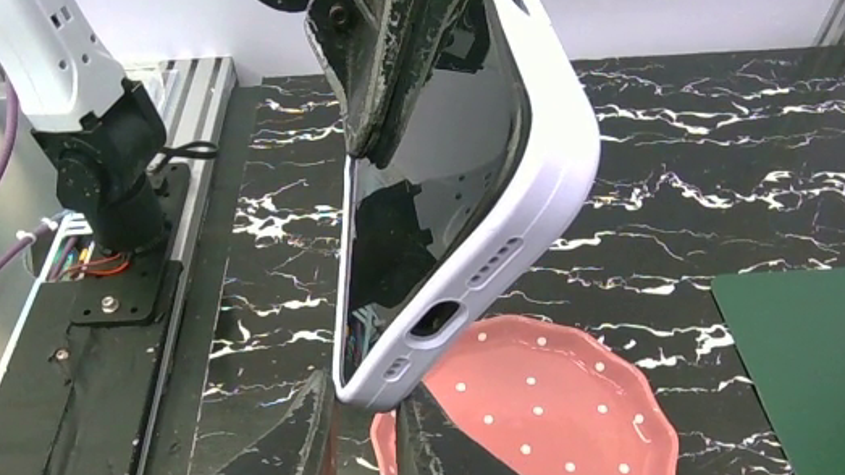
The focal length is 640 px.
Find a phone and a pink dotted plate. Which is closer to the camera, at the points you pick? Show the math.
Phone: pixel (485, 181), depth ~ 9.8 cm
Pink dotted plate: pixel (567, 412), depth ~ 43.5 cm
Comparison: 9.8 < 43.5
Closer: phone
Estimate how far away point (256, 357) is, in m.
0.493
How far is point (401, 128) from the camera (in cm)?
15.8
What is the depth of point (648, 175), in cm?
59.6
